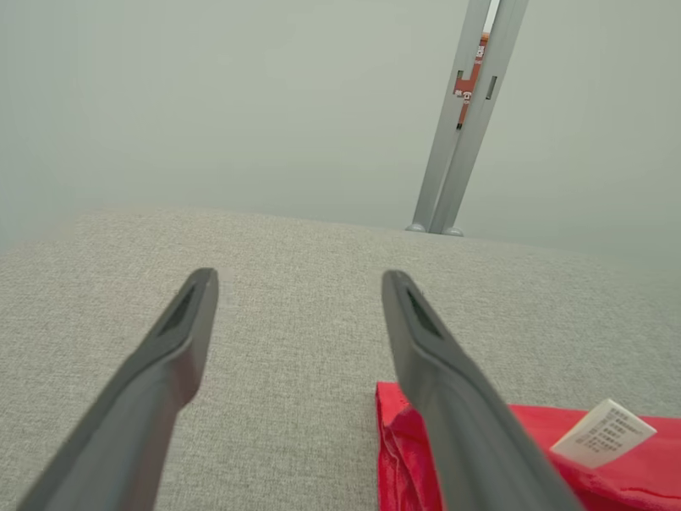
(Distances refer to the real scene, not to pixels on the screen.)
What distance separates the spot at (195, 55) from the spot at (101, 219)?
roughly 36.3 centimetres
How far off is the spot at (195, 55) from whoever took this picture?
Looks like 63.0 centimetres.
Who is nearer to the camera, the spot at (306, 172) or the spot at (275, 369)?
Should be the spot at (275, 369).
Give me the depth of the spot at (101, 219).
The spot at (101, 219) sits about 40.1 centimetres away.
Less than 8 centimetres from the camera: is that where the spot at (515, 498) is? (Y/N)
Y
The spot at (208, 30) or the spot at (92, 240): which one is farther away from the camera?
The spot at (208, 30) is further away.
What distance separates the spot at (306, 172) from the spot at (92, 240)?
My estimate is 43.6 centimetres.
